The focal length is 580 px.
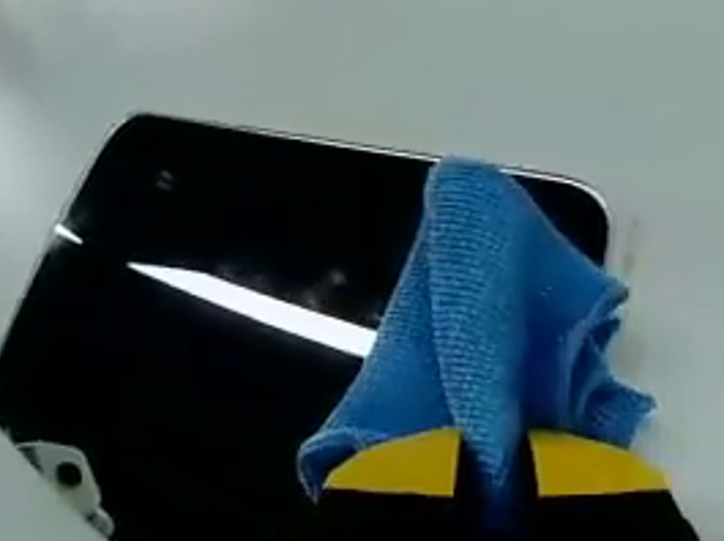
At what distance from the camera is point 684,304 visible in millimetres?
133

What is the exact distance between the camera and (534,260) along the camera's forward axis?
11.7 centimetres

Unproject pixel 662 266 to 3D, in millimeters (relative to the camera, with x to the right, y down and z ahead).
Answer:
(80, 1, 139)

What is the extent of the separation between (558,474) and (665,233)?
0.084m

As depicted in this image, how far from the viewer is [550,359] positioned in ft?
0.371

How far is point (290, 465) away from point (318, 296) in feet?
0.166

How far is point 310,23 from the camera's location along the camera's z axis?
0.241 meters

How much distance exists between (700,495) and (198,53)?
276 mm

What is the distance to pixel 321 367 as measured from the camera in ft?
0.531

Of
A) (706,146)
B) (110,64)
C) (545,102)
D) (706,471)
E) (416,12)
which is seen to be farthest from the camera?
(110,64)

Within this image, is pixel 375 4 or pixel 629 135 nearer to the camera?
pixel 629 135

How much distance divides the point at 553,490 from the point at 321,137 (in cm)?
14.7

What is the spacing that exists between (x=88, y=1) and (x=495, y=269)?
15.69 inches

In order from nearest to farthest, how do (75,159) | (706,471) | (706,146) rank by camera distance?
(706,471) < (706,146) < (75,159)

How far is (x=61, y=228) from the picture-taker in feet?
0.800

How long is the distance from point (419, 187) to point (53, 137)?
0.775ft

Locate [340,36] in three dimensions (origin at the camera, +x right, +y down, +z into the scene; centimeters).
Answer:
(-1.1, -9.7, 22.7)

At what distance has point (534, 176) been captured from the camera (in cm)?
15.7

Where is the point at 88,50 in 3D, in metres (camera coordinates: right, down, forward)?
(-0.184, -0.132, 0.325)

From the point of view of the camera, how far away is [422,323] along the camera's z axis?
122 mm

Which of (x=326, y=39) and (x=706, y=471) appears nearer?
(x=706, y=471)

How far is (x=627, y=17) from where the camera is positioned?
0.577ft

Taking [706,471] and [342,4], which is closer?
[706,471]
